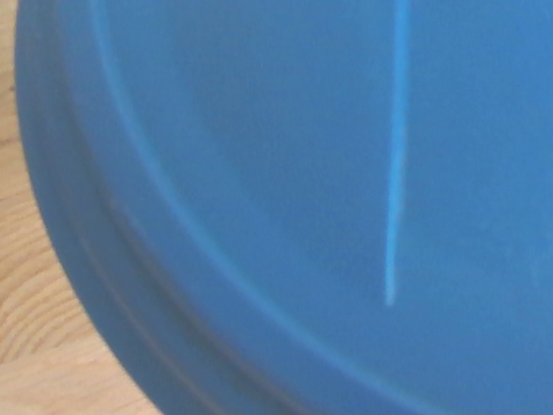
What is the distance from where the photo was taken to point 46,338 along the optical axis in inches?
12.25

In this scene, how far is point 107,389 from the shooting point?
1.001 ft

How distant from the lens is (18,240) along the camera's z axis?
1.064ft

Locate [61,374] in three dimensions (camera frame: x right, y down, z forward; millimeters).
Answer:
(-66, 52, 306)

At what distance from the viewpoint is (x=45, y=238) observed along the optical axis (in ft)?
1.065

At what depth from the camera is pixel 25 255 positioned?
0.322m

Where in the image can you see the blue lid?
(415, 156)

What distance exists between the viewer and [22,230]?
32.6 centimetres

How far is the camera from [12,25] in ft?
1.174

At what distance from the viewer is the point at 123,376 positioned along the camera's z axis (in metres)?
0.307

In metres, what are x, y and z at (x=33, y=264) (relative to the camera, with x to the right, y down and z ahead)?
(-0.079, 0.019, 0.321)
